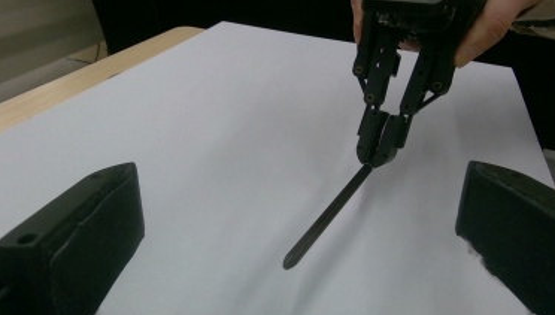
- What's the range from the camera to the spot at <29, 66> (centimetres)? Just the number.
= 140.0
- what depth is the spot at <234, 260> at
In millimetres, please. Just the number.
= 214
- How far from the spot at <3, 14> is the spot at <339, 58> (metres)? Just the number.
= 1.482
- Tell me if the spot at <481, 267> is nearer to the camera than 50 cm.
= Yes
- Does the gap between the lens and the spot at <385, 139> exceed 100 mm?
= Yes
